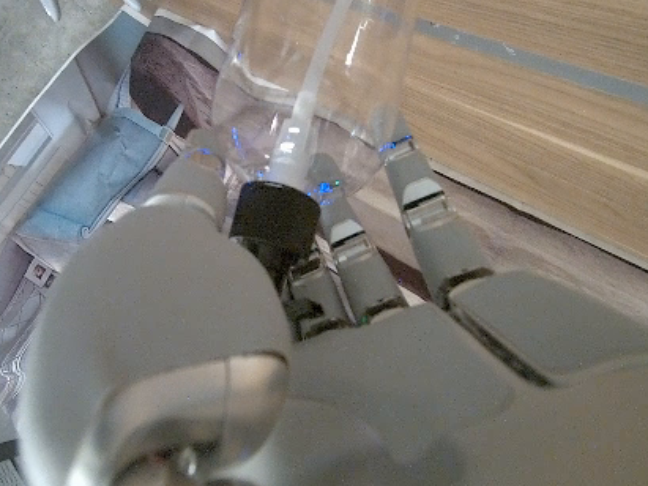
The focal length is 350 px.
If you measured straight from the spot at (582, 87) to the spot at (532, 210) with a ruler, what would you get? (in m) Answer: They're about 0.278 m apart.
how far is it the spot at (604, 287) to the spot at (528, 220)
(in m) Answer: About 0.120 m apart.
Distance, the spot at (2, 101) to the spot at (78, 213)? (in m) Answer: About 0.386 m, straight-line.
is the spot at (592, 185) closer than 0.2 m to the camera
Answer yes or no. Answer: No.
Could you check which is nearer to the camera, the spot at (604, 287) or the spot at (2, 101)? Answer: The closer one is the spot at (604, 287).
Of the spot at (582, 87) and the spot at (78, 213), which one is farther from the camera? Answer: The spot at (78, 213) is further away.
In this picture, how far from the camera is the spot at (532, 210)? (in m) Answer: Somewhere near 0.611 m.
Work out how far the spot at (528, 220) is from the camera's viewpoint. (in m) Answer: Maybe 0.591 m.
